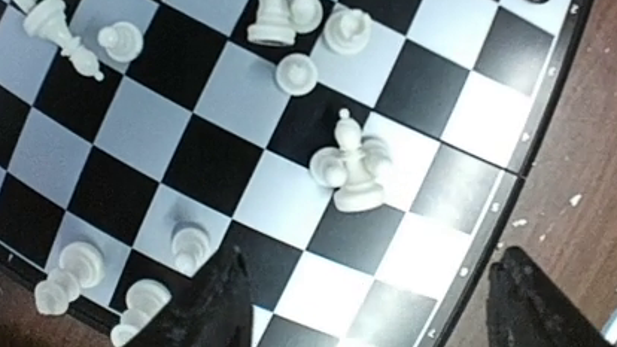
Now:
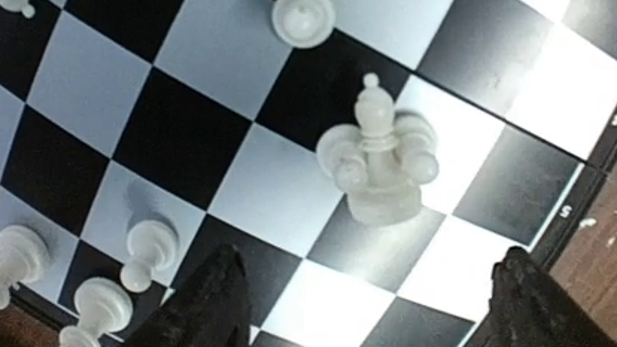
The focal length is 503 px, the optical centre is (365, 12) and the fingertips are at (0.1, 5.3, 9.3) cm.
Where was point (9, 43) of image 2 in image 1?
[81, 100]
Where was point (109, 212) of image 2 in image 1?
[157, 224]
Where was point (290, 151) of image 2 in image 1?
[291, 169]
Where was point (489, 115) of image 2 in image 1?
[428, 137]
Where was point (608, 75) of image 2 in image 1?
[515, 104]
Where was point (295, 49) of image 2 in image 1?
[292, 97]
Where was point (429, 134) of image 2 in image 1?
[387, 150]
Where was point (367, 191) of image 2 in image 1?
[346, 187]
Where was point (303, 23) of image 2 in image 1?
[296, 79]
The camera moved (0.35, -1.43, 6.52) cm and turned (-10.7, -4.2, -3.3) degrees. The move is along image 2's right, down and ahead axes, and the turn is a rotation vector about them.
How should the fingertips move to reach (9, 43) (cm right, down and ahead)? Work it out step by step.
Match in image 1: (81, 100)
Lens distortion: too large to triangulate
Depth ≈ 12.2 cm
Right of the camera ≈ -10.4 cm
Down from the camera ≈ 0.9 cm
From the fingertips = (right, down, depth) - fingertips = (-10.4, 0.9, 12.2) - (0.1, 5.3, 9.3) = (-10.5, -4.4, 2.9) cm
Is that point where the fingertips would close? no
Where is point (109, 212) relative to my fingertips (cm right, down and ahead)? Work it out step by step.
Match in image 1: (157, 224)
Lens distortion: large, but it mostly cancels out here
Corrected for the turn = (157, 224) rotated by (10.7, 4.2, 3.3) degrees = (201, 106)
Disparity in y = 106 - 212 = -106 px
Pixels from centre = 106 - 12 = 94 px
Depth = (focal length × move down - pixels from centre × move ahead) / disparity = (503 × (-1.43) - 94 × 6.52) / (-106) = (-719.29 - 612.88) / (-106) = -1332.17 / (-106) = 12.6 cm
Right of the camera ≈ -7.5 cm
Down from the camera ≈ 5.8 cm
From the fingertips = (right, down, depth) - fingertips = (-7.5, 5.8, 12.6) - (0.1, 5.3, 9.3) = (-7.6, 0.5, 3.3) cm
Is that point where the fingertips would close? no
